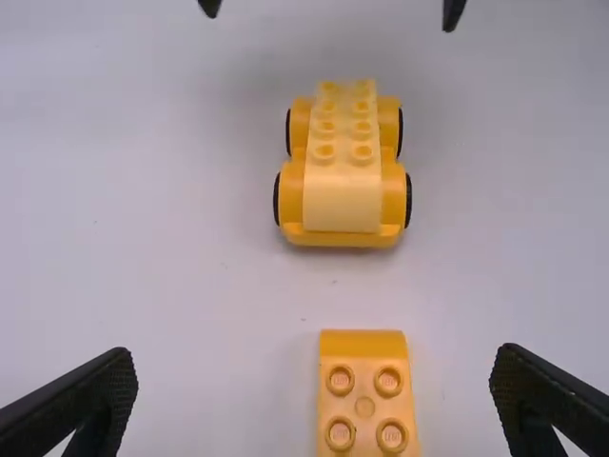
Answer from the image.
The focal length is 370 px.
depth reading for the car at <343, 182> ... 15.0 centimeters
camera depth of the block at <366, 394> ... 12.1 centimeters
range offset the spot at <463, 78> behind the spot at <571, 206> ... 6.3 centimeters
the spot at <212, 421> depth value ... 13.7 centimeters
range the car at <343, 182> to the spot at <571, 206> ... 12.3 centimeters
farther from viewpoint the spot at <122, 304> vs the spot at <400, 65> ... the spot at <400, 65>
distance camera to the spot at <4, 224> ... 19.8 centimeters
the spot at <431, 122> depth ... 22.5 centimeters
